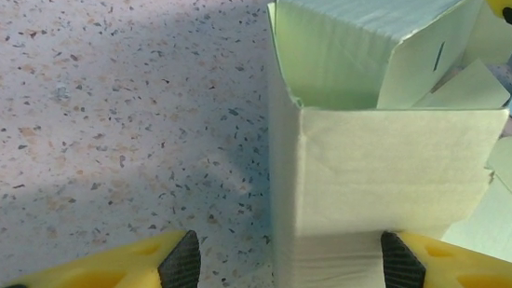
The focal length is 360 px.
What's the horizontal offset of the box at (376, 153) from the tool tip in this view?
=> 1.7 cm to the right.
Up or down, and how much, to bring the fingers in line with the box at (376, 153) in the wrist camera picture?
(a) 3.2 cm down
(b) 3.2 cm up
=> b
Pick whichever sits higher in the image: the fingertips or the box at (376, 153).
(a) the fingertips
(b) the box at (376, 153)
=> b
